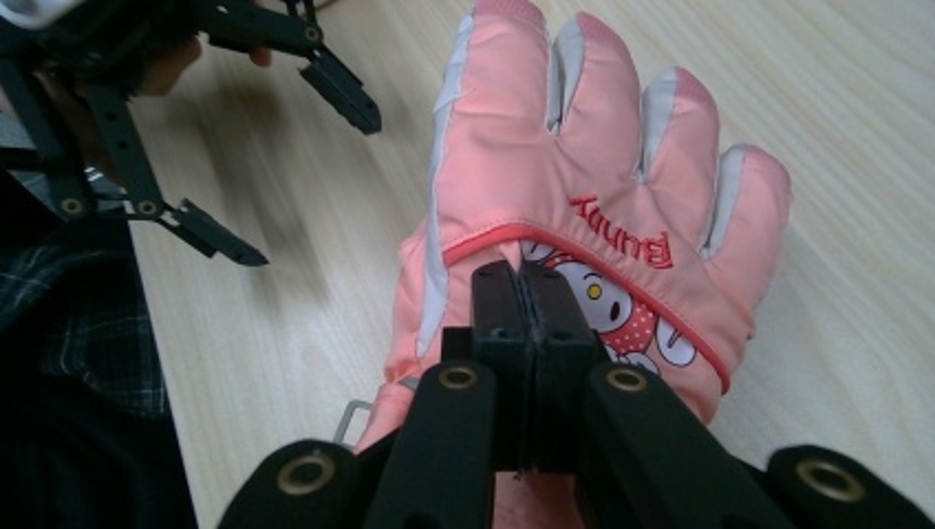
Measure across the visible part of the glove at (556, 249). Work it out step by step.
Actual size ≈ 9.4 cm
Opposite edges: (426, 219), (759, 298)
Size in pixels = √((759 - 426)² + (298 - 219)²) = 342 px
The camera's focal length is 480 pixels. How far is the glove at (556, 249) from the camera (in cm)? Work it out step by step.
Distance = focal length × actual size / size in pixels = 480 × 9.4 / 342 = 13.2 cm
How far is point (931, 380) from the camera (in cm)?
17.0
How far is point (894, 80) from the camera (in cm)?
21.0
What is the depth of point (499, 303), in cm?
8.9
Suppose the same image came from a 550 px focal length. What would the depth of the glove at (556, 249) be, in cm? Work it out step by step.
Distance = focal length × actual size / size in pixels = 550 × 9.4 / 342 = 15.1 cm
